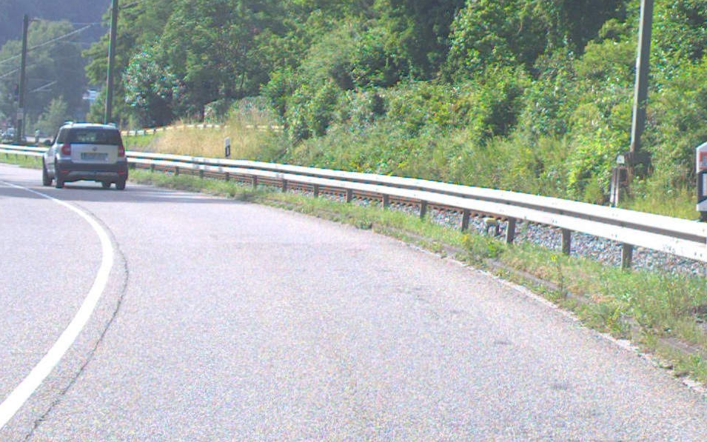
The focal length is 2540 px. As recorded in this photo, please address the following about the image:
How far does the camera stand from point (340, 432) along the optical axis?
43.3 feet

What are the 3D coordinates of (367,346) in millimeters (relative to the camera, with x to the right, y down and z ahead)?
(102, 914, 18544)

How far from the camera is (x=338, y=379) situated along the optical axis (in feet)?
52.6

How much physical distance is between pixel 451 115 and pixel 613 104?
1563cm

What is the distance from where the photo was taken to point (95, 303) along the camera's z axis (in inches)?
896

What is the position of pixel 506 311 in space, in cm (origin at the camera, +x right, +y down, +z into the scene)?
(135, 79, 2237)

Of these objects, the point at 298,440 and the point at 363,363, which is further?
the point at 363,363

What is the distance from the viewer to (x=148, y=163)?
205ft

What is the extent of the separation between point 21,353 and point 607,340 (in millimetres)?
4510

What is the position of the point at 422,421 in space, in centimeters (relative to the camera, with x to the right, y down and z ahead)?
(37, 108, 1381)

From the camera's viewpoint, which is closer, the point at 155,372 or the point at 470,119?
the point at 155,372

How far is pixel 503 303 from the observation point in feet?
77.1

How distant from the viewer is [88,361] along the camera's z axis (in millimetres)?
17142

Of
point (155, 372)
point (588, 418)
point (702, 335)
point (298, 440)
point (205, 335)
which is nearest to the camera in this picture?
point (298, 440)

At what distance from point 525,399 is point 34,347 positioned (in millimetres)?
4755

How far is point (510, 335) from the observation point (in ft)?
64.6

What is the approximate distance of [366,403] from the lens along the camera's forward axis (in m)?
14.7

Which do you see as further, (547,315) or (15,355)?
(547,315)

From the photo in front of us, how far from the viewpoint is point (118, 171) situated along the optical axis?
62540 millimetres

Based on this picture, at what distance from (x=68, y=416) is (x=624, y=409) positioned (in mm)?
3149

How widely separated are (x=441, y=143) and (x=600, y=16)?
7002 mm

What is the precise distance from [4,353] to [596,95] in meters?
42.2

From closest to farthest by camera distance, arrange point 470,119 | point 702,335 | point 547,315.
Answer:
point 702,335 → point 547,315 → point 470,119
